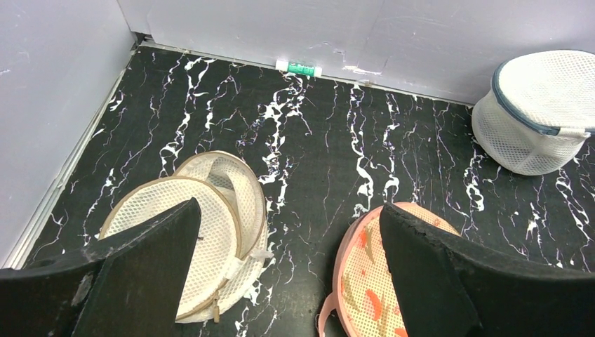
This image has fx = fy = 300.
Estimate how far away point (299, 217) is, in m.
0.400
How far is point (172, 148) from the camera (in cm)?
42.6
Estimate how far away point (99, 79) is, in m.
0.462
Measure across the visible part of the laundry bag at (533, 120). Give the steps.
Actual size ≈ 18.0 cm
Opposite edges: (533, 53), (533, 175)
Size in pixels = 175 − 53 = 122 px
